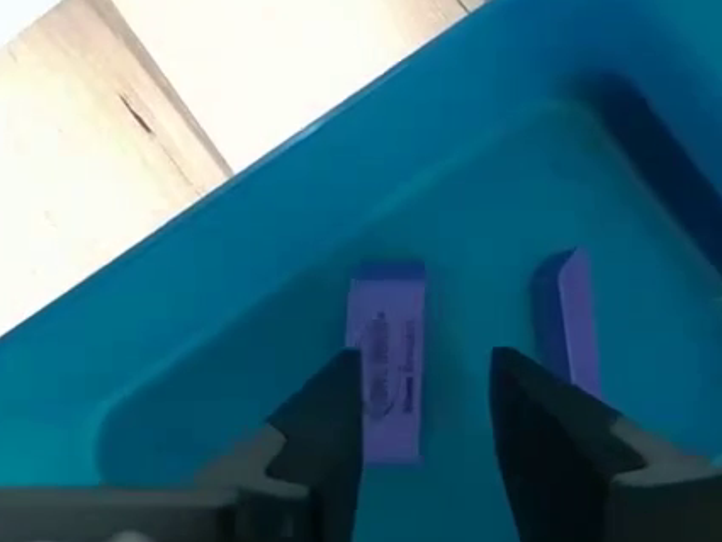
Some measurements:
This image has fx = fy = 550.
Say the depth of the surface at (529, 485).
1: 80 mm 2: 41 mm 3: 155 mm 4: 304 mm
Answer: 1: 80 mm
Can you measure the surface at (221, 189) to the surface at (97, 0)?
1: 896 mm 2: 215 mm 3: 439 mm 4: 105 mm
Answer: 4: 105 mm
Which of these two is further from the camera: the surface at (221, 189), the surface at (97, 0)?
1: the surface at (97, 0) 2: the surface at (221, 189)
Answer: 1: the surface at (97, 0)
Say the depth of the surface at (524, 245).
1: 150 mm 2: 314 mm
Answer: 1: 150 mm
